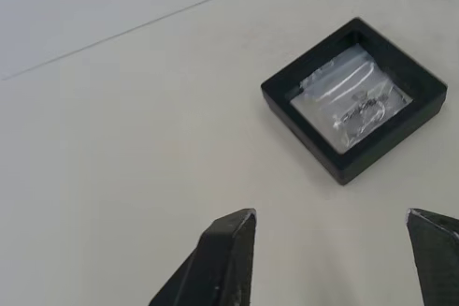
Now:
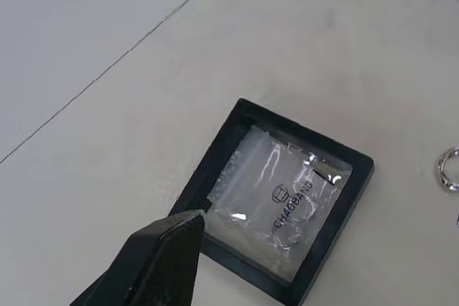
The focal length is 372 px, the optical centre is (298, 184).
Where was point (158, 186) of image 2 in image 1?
[264, 69]
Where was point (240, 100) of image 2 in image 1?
[356, 19]
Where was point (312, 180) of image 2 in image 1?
[390, 94]
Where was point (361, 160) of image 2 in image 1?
[437, 86]
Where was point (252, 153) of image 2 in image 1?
[349, 63]
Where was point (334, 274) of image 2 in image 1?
[379, 170]
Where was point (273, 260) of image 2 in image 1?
[335, 142]
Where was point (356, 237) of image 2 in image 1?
[409, 149]
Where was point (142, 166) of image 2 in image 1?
[258, 52]
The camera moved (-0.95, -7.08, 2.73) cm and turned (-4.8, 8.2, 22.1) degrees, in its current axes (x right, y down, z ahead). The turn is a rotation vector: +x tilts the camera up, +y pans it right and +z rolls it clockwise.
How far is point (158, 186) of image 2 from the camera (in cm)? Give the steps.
Same point in image 1: (264, 69)
Lens distortion: small
Corrected for the turn = (264, 69) rotated by (4.8, -8.2, -22.1) degrees = (159, 64)
Parallax in y = 64 − 186 = -122 px
Pixels from centre = 64 − 184 = -120 px
Depth = (focal length × move down − pixels from centre × move ahead) ÷ parallax = (372 × (-7.08) − (-120) × 2.73) ÷ (-122) = (-2633.76 − (-327.6)) ÷ (-122) = -2306.16 ÷ (-122) = 18.9 cm
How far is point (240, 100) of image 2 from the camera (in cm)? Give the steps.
Same point in image 1: (356, 19)
Lens distortion: small
Corrected for the turn = (356, 19) rotated by (4.8, -8.2, -22.1) degrees = (230, -19)
Parallax in y = -19 − 100 = -119 px
Pixels from centre = -19 − 184 = -203 px
Depth = (focal length × move down − pixels from centre × move ahead) ÷ parallax = (372 × (-7.08) − (-203) × 2.73) ÷ (-119) = (-2633.76 − (-554.19)) ÷ (-119) = -2079.57 ÷ (-119) = 17.5 cm
